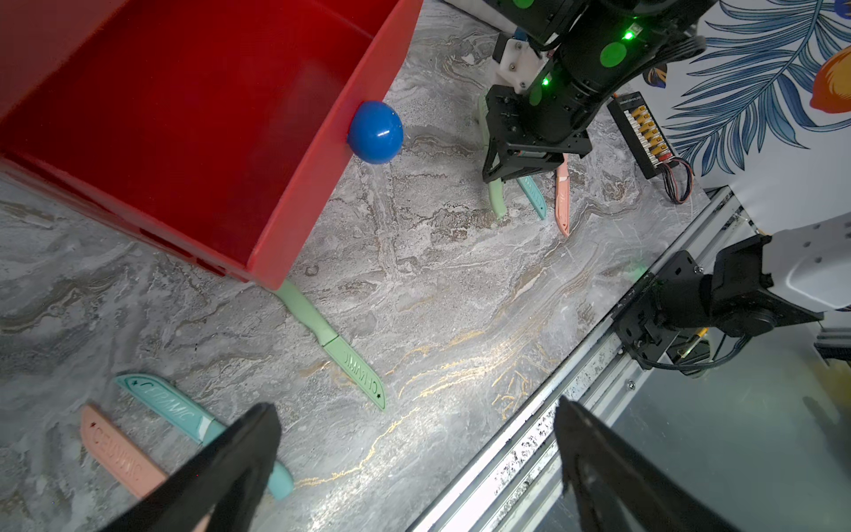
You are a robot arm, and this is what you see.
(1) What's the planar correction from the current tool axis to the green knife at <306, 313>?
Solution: left: 11.3 cm, then down: 9.7 cm
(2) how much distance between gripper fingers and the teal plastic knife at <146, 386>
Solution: 28.3 cm
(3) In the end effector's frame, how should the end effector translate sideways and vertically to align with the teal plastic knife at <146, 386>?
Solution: left: 22.9 cm, then down: 12.0 cm
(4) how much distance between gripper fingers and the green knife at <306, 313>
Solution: 23.1 cm
